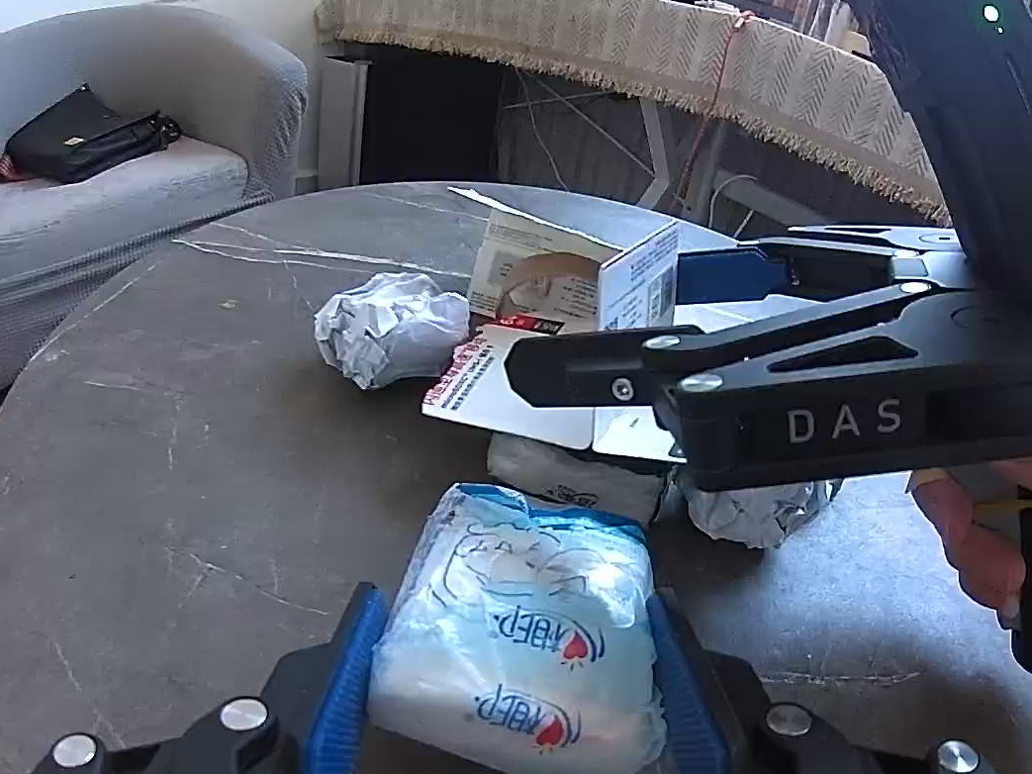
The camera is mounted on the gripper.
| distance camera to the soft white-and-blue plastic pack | 10 centimeters |
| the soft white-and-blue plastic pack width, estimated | 5 centimeters |
